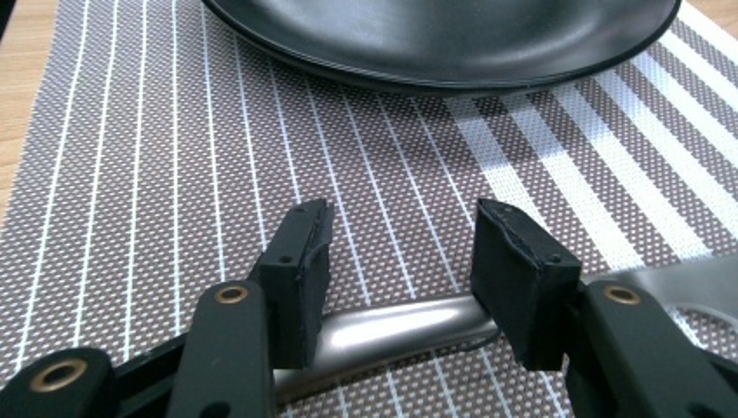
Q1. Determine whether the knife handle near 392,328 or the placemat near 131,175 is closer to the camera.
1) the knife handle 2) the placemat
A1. 1) the knife handle

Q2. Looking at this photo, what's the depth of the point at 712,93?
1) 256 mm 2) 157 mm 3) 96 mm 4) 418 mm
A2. 2) 157 mm

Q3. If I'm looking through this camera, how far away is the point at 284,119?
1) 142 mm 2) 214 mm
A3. 1) 142 mm

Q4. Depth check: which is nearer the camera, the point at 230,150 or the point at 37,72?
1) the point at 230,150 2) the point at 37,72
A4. 1) the point at 230,150

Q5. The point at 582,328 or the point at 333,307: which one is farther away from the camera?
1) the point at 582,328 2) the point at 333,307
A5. 2) the point at 333,307

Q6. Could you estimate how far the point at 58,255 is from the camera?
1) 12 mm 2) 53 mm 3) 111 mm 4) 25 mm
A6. 3) 111 mm

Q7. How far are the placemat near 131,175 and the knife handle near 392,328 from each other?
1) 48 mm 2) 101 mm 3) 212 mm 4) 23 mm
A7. 2) 101 mm

